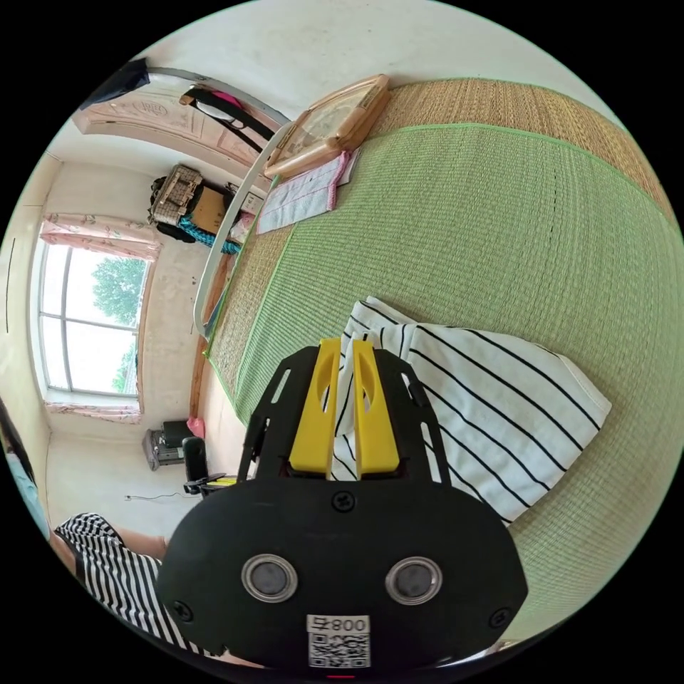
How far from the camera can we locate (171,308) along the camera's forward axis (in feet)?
7.892

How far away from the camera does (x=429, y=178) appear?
26.3 cm

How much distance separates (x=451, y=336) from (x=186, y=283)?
3.522 metres

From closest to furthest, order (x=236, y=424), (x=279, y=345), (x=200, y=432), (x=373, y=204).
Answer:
1. (x=373, y=204)
2. (x=279, y=345)
3. (x=236, y=424)
4. (x=200, y=432)

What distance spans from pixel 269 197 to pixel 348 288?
611 mm

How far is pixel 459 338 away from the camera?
8.27 inches

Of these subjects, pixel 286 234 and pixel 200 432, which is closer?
pixel 286 234

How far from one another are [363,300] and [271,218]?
52.0 cm

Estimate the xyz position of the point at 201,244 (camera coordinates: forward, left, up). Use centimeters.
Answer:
(224.8, 213.2, 152.4)

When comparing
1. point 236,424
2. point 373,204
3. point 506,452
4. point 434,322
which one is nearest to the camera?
point 506,452

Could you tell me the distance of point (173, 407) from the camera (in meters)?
2.981

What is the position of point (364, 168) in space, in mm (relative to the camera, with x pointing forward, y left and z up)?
(363, -46, 431)

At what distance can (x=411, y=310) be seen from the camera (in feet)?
0.923

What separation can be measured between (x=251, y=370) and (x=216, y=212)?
239.5 centimetres

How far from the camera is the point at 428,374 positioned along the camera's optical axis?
0.763 feet

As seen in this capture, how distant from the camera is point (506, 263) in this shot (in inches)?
7.68

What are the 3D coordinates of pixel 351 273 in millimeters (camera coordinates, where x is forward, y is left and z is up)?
(359, -12, 139)

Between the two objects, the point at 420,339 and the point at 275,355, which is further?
the point at 275,355

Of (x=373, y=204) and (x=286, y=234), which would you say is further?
(x=286, y=234)

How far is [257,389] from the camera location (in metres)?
0.517

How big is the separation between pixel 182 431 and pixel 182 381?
100.9cm

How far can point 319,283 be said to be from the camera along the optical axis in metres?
0.410

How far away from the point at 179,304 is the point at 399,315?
355.6 cm
